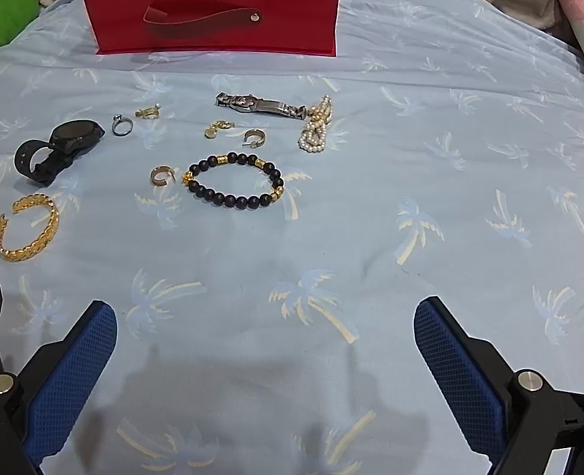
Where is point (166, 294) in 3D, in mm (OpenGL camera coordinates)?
(-74, -35, -210)

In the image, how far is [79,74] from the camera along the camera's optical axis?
35.1 centimetres

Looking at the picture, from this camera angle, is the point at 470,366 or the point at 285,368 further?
the point at 285,368

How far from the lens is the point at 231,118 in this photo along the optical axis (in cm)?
31.9

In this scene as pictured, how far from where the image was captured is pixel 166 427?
16.3 cm

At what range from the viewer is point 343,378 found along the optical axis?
7.32 inches

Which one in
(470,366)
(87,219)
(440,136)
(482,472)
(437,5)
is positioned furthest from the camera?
(437,5)

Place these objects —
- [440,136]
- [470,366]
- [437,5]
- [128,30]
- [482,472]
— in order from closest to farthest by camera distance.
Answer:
[470,366]
[482,472]
[440,136]
[128,30]
[437,5]

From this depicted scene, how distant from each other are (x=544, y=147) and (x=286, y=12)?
329 millimetres

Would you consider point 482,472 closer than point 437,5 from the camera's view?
Yes

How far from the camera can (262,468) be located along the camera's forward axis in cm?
15.5

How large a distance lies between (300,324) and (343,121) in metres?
0.20

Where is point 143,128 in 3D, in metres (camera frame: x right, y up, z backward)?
(-0.133, 0.097, -0.305)

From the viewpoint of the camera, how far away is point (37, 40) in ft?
1.47

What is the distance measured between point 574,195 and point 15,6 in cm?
94.0

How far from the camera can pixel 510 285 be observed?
224 millimetres

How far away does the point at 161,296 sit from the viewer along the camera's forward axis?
0.687 ft

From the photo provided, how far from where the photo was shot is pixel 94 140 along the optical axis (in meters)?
0.28

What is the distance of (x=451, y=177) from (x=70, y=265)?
11.73 inches

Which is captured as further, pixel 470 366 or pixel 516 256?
pixel 516 256

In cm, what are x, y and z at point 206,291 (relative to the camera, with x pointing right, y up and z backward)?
(-5.0, -3.2, -21.3)

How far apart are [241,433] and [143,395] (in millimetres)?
55

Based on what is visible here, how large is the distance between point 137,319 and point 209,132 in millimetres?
173
